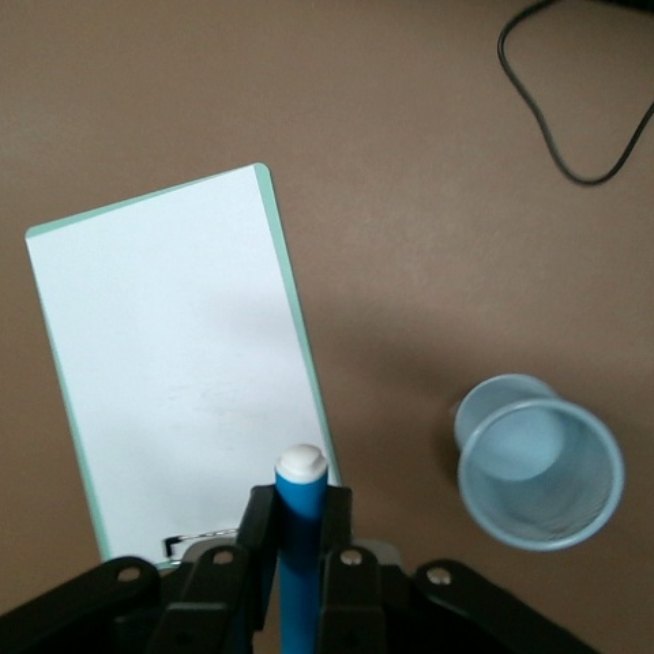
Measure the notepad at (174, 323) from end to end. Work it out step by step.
Actual span: about 28.1 cm
Opposite edges: (145, 196), (223, 527)
Apparent span = sqrt((223 - 145)^2 + (527 - 196)^2) = 340 px
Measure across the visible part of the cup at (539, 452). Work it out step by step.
Actual span: about 9.0 cm
Opposite edges: (489, 532), (571, 403)
Apparent span = sqrt((571 - 489)^2 + (532 - 403)^2) = 153 px
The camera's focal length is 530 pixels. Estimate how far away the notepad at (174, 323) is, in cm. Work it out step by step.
Distance from the camera = focal length * actual span / apparent span = 530 * 28.1 / 340 = 43.8 cm
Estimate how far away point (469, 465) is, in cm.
31.0
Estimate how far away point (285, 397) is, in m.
0.422
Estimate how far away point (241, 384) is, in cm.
42.7
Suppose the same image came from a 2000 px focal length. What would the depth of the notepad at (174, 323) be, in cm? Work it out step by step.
Distance from the camera = focal length * actual span / apparent span = 2000 * 28.1 / 340 = 165.3 cm
